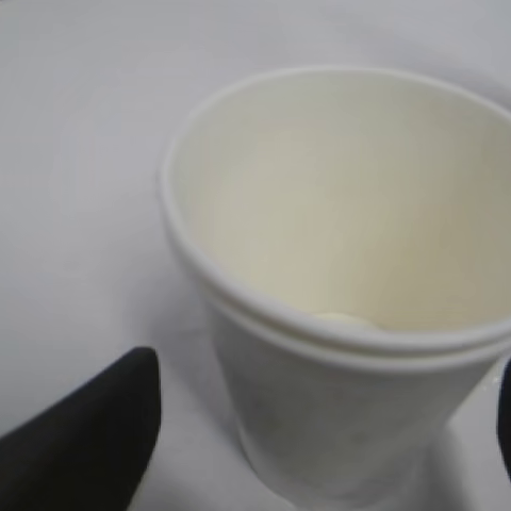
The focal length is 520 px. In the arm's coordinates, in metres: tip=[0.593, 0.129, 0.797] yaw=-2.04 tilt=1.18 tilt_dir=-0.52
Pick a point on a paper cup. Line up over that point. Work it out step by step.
Paper cup: at (374, 289)
Going straight down, the gripper lands at: (323, 433)
Gap right in the picture: about 0.012 m
Gap up in the picture: about 0.031 m
Picture right, in the arm's axes = (cos(yaw), sin(yaw)) = (cos(-2.04), sin(-2.04)) = (-0.452, -0.892)
Picture up, in the arm's axes = (-sin(yaw), cos(yaw)) = (0.892, -0.452)
Move = gap right * picture right + gap up * picture up = 0.012 * (-0.452, -0.892) + 0.031 * (0.892, -0.452) = (0.022, -0.025) m
Goal = tip + move = (0.593, 0.129) + (0.022, -0.025) = (0.615, 0.104) m
Length of the move = sqrt(0.022^2 + (-0.025)^2) = 0.033 m
Lined up to begin with (within 0.02 m)? 0.033 >= 0.02, so no
